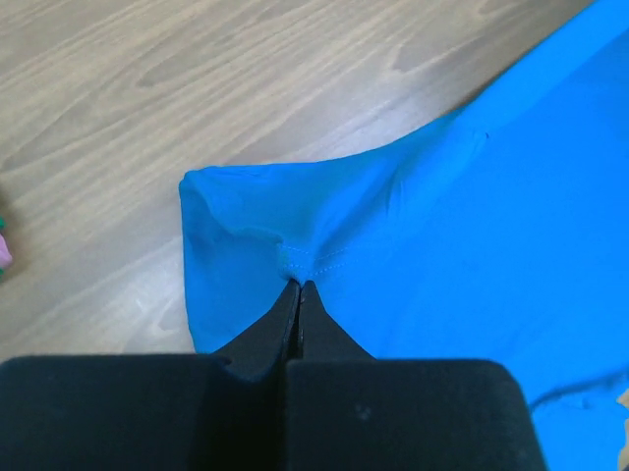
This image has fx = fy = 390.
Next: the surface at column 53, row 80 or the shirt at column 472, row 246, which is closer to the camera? the surface at column 53, row 80
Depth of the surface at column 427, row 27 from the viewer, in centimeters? approx. 35.8 centimeters
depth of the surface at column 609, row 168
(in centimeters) approx. 39.7 centimeters
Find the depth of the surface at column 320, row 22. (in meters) approx. 0.338 meters
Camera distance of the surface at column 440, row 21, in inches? approx. 14.2 inches
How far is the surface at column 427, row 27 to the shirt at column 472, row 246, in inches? approx. 8.3 inches
